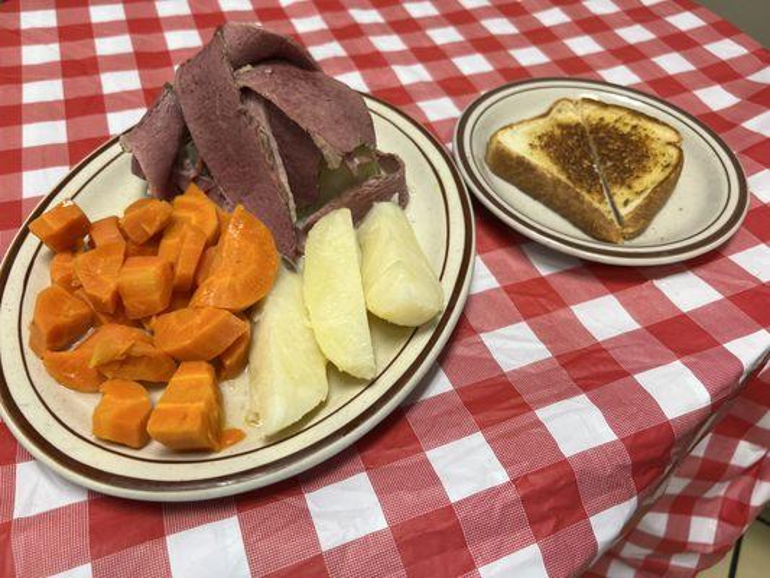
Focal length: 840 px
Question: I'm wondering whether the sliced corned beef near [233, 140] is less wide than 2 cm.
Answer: No

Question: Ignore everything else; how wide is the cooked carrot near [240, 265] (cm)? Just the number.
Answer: 3.0

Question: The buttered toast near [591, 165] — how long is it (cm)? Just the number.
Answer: 11.6

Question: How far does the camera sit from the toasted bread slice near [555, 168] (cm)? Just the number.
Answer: 51.0

